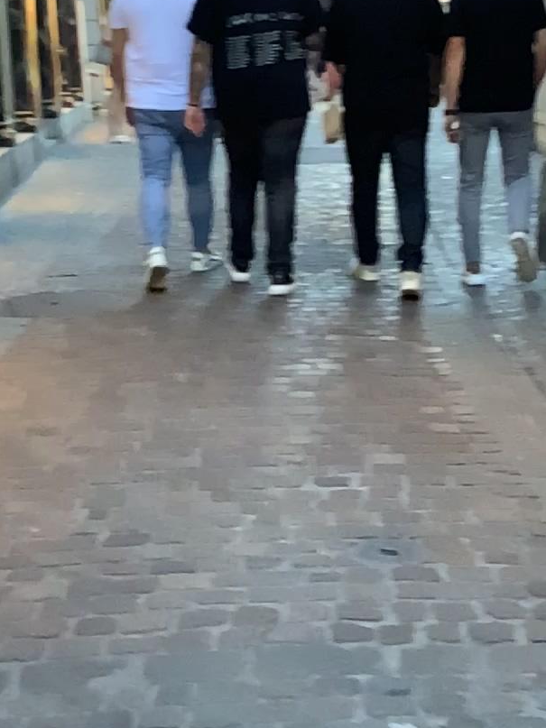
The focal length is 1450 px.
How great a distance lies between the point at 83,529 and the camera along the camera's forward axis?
3804 millimetres

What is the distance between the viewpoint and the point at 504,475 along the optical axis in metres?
4.14

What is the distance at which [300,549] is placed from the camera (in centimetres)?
360

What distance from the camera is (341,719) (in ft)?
8.82

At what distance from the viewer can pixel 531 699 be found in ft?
9.01
